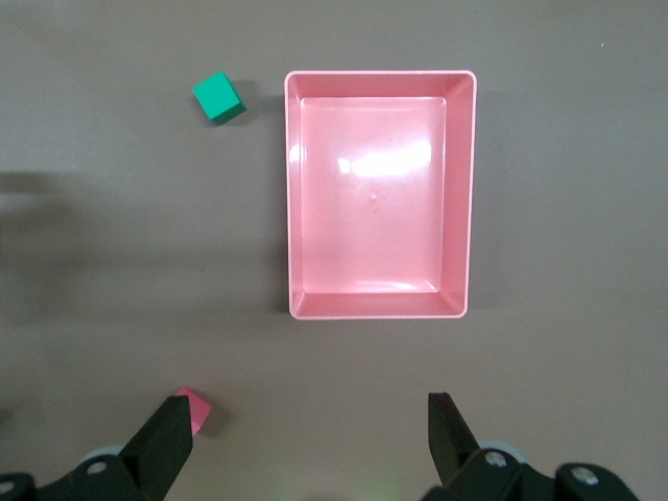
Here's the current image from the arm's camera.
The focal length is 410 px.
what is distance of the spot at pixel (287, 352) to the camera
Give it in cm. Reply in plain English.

The camera is separated from the spot at pixel (287, 352) by 66.1 cm.

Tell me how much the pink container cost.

I can't tell what it cost from a photo.

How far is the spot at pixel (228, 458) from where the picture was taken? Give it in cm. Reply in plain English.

The camera sees the spot at pixel (228, 458) at a depth of 69.1 cm.

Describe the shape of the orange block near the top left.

It's green, not orange, and cube-like.

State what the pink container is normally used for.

Holding or sorting small items.

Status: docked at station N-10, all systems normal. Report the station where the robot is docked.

The robot is docked at station N-10.

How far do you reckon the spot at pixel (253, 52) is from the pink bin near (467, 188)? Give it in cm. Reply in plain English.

Taking depth into account, the spot at pixel (253, 52) and the pink bin near (467, 188) are 36.5 cm apart.

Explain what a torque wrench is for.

A torque wrench tightens a bolt or nut to a set torque.

